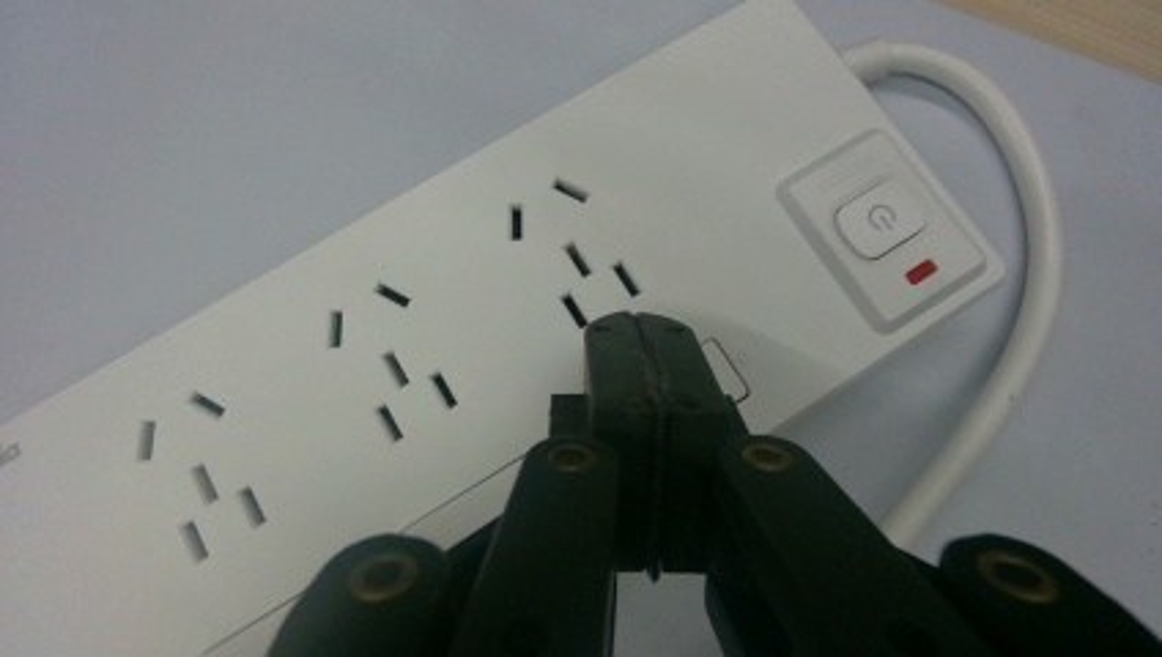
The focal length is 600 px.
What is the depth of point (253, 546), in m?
0.117
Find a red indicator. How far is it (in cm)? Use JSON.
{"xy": [916, 275], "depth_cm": 12.2}
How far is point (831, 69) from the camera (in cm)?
13.6
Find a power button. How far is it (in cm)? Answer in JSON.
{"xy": [881, 214], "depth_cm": 12.5}
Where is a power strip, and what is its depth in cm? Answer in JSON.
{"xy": [716, 198], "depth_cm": 13.0}
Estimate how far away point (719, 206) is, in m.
0.129
